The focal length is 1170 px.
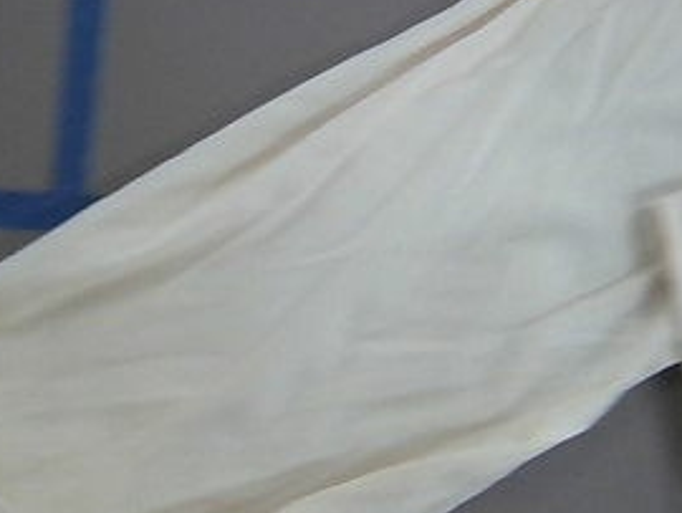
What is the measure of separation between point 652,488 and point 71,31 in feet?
0.620

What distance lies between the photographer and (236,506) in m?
0.277

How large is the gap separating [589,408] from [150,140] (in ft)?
0.426

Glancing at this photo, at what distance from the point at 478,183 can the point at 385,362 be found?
0.052 m

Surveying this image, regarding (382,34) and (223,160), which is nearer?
(223,160)

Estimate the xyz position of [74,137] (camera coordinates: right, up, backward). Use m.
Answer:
(-0.064, 0.029, -0.279)

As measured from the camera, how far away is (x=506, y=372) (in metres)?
0.298

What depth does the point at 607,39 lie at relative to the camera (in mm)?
319

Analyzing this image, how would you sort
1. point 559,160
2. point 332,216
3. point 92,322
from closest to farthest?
1. point 92,322
2. point 332,216
3. point 559,160

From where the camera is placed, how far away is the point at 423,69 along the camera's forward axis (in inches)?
11.89

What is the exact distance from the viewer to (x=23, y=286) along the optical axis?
0.864ft

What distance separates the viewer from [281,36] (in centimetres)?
29.8

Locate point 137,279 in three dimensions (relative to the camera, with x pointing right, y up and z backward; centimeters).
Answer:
(-4.8, -0.5, -27.3)

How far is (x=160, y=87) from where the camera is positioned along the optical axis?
0.287 meters

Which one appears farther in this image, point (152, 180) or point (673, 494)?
point (673, 494)

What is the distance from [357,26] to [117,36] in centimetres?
6.3

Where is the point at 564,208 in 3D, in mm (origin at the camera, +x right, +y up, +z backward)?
(58, 13, -309)

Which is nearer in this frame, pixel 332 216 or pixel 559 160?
pixel 332 216

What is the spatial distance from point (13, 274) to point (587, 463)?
0.152 metres

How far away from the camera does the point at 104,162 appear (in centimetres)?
28.1

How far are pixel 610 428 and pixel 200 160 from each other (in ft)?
0.416

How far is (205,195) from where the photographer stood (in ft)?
0.923

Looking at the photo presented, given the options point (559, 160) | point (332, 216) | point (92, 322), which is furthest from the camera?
point (559, 160)
